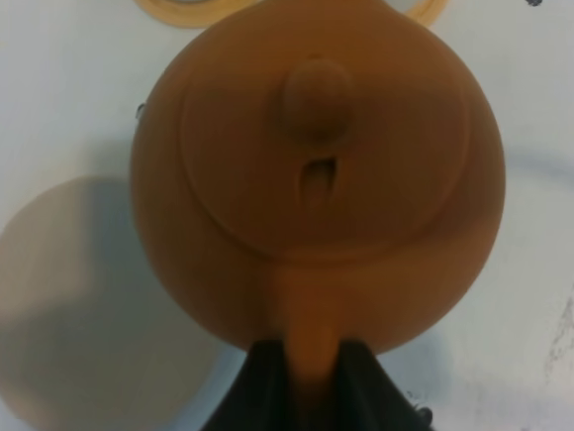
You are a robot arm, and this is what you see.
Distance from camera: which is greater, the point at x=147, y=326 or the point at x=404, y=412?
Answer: point at x=147, y=326
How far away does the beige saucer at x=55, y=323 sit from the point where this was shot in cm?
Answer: 25.9
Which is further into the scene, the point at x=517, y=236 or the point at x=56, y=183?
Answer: point at x=56, y=183
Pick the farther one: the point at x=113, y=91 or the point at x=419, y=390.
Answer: point at x=113, y=91
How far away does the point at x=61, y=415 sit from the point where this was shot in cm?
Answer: 25.4
